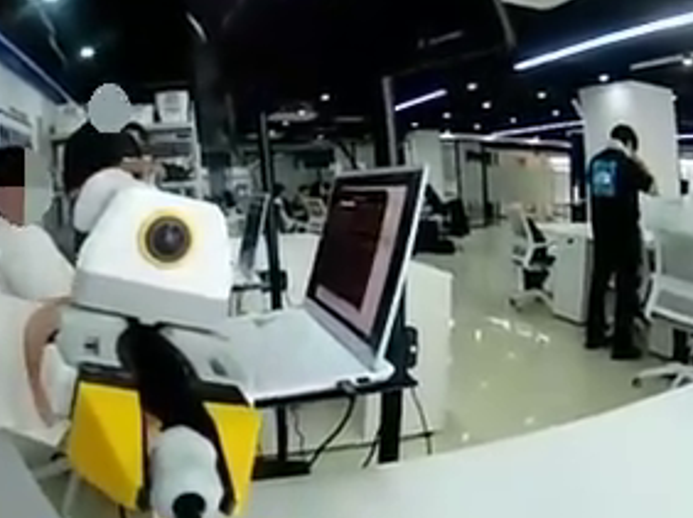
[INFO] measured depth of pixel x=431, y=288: 2.14 m
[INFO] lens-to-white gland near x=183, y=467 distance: 0.14 m
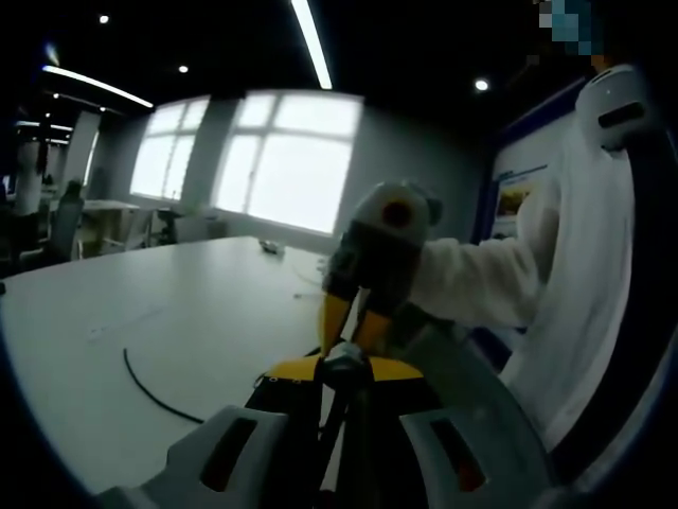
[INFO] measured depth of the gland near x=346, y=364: 0.10 m
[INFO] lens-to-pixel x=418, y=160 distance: 2.29 m
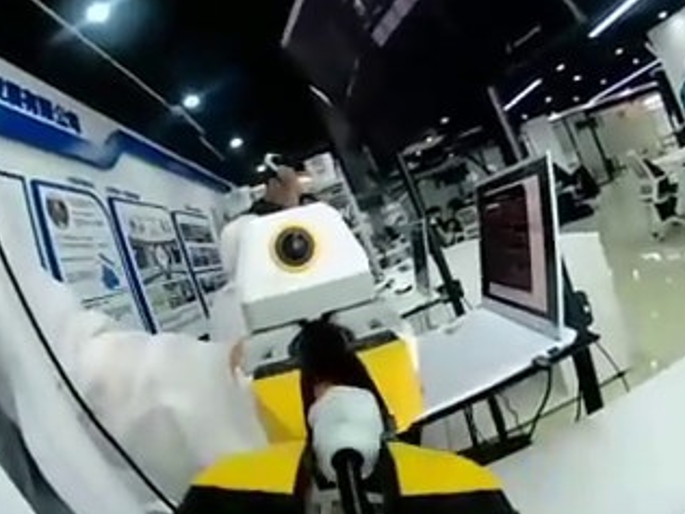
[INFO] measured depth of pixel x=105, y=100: 2.77 m
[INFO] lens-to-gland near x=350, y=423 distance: 0.12 m
